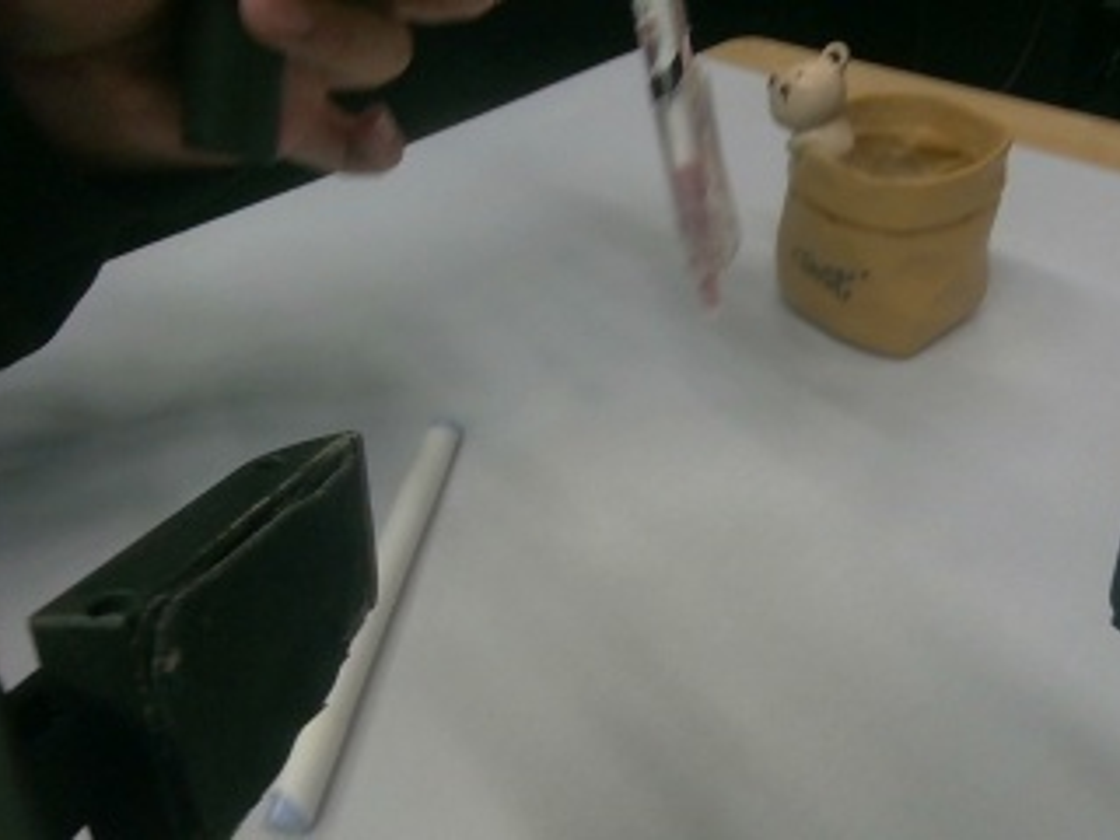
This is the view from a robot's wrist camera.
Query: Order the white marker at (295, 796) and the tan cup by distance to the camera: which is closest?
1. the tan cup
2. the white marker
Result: 2. the white marker
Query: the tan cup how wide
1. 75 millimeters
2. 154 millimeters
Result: 1. 75 millimeters
